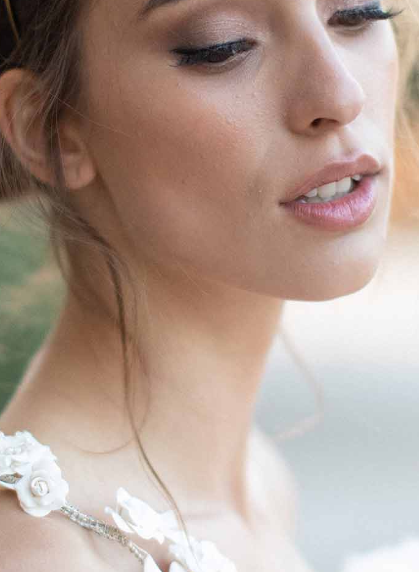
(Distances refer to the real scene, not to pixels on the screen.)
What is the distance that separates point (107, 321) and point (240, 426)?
1.02 feet

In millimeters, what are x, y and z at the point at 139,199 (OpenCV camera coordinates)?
(-99, -124, 1829)

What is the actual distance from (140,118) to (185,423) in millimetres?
499

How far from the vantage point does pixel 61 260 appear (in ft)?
6.72

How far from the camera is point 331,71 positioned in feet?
5.63

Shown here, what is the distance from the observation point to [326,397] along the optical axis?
9447mm

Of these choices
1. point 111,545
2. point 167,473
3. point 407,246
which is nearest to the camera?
point 111,545

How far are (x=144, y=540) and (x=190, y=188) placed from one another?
477 millimetres

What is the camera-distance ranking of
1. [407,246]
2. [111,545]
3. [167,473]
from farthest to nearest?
[407,246]
[167,473]
[111,545]

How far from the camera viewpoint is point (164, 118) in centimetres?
175

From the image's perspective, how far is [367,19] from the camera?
1.86m

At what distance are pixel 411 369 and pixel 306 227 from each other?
8.98 m

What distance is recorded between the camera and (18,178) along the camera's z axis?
77.3 inches

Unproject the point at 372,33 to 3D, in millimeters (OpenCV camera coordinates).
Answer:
(240, -369, 1877)

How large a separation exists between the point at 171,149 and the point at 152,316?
30 cm

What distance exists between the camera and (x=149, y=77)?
175 cm

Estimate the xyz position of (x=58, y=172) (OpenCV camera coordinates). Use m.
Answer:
(-0.23, -0.17, 1.90)

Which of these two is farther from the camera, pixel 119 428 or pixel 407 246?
pixel 407 246

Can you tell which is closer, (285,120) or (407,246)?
(285,120)

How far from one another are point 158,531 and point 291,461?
23.1 feet

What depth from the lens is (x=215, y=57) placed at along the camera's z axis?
5.69 ft

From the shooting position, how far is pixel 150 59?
5.74 feet
